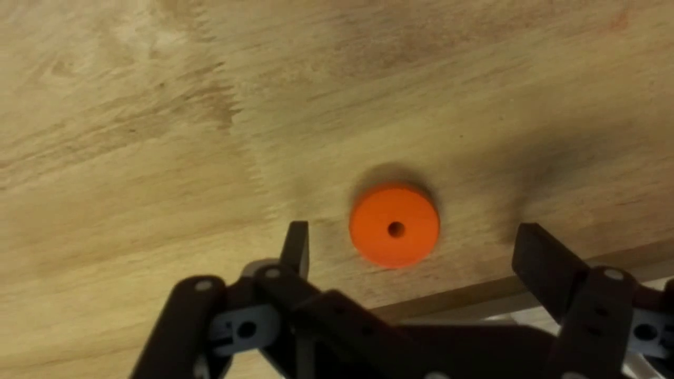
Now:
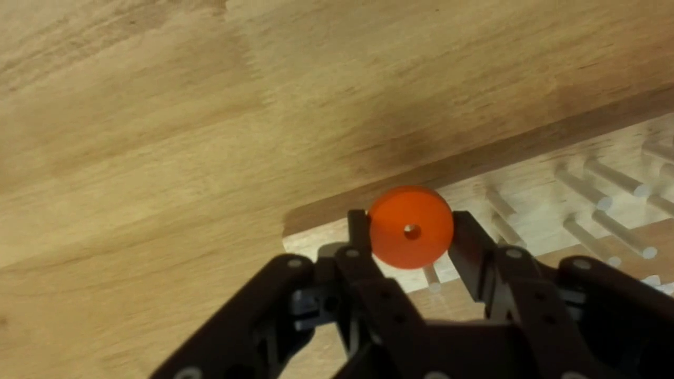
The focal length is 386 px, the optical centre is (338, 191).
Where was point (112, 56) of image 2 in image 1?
[108, 162]
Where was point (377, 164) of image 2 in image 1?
[387, 288]
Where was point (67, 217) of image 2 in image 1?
[49, 318]
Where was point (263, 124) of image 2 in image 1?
[265, 239]
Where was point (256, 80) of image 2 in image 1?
[259, 195]
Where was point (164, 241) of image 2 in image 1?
hidden
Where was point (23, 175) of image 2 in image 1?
[6, 273]
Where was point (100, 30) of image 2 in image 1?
[98, 136]
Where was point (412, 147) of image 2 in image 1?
[427, 273]
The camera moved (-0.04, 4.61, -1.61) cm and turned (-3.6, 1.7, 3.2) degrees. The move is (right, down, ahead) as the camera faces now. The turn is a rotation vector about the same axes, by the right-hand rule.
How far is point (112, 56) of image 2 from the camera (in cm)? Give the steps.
Match in image 1: (108, 162)
Lens distortion: small
Without the rotation = (108, 162) rotated by (3.6, -1.7, -3.2) degrees = (89, 150)
Parallax in y = 150 - 56 = 94 px
Pixels from centre = 150 - 191 = -41 px
Depth = (focal length * move down - pixels from centre * move ahead) / parallax = (386 * 4.61 - (-41) * (-1.61)) / 94 = (1779.46 - 66.01) / 94 = 1713.45 / 94 = 18.2 cm
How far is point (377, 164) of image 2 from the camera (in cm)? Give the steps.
Match in image 1: (387, 288)
Lens distortion: small
Without the rotation = (387, 288) rotated by (3.6, -1.7, -3.2) degrees = (379, 260)
Parallax in y = 260 - 164 = 96 px
Pixels from centre = 260 - 191 = 69 px
Depth = (focal length * move down - pixels from centre * move ahead) / parallax = (386 * 4.61 - 69 * (-1.61)) / 96 = (1779.46 - (-111.09)) / 96 = 1890.55 / 96 = 19.7 cm
